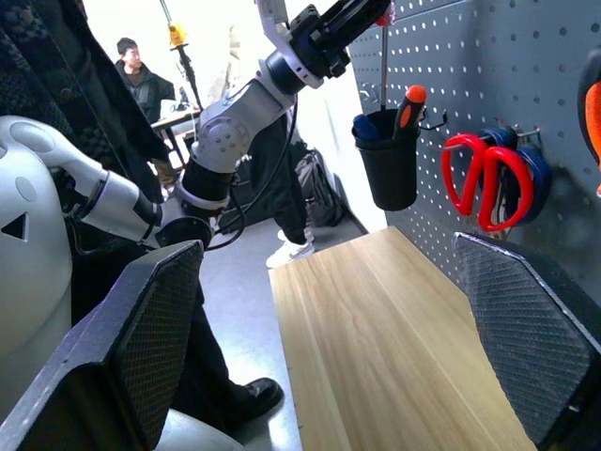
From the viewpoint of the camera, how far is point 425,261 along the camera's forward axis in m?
0.65

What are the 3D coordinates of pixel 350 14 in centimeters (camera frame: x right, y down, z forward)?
(4.8, -18.6, 32.6)

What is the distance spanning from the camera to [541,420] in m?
0.07

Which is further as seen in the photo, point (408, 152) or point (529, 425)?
point (408, 152)

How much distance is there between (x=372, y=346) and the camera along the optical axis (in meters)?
0.51

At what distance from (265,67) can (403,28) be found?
0.22 metres

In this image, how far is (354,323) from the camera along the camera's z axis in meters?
0.56

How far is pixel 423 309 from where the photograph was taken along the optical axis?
0.55m

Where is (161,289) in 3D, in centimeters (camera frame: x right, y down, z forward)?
(-2.7, 1.3, 7.4)

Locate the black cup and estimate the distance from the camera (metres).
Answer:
[387,169], 0.446 metres

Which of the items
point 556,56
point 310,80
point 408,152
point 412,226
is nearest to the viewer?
point 556,56

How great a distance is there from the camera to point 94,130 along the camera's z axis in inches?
24.65

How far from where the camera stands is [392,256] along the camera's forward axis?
694mm

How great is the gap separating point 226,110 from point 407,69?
267 millimetres

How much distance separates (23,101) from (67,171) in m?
0.30

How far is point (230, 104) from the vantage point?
0.37m

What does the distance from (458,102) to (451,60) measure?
4.6 cm

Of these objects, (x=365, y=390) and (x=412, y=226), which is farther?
(x=412, y=226)
